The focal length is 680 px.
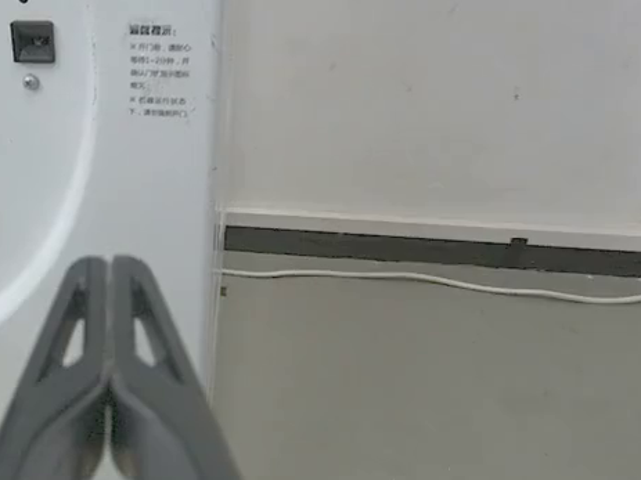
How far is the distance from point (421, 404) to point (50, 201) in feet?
1.841

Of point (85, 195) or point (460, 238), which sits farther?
point (460, 238)

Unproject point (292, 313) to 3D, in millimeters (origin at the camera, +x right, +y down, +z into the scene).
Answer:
(-36, 96, 942)

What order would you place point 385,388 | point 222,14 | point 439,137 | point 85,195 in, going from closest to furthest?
point 222,14 < point 85,195 < point 385,388 < point 439,137

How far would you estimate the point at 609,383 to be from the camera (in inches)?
35.65

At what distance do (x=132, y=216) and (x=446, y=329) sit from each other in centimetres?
64.1

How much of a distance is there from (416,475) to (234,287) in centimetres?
35.9

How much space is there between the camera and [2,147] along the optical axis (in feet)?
1.223

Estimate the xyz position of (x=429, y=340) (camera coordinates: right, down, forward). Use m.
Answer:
(0.131, 0.127, 0.928)

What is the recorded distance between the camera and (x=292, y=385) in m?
0.826

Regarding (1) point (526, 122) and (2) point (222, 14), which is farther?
(1) point (526, 122)

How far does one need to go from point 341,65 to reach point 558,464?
20.98 inches

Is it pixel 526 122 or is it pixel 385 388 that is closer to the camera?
pixel 385 388

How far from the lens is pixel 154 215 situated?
1.248 ft

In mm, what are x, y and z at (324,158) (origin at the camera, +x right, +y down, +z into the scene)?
(2, -115, 1007)

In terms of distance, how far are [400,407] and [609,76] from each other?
19.19 inches

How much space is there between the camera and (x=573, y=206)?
106.6cm

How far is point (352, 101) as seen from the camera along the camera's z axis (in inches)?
38.37

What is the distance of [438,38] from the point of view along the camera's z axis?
0.946m

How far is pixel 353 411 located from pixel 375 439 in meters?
0.043

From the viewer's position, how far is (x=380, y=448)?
76.8 centimetres

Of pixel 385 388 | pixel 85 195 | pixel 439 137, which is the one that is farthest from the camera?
pixel 439 137

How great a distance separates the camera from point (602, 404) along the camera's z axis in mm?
873
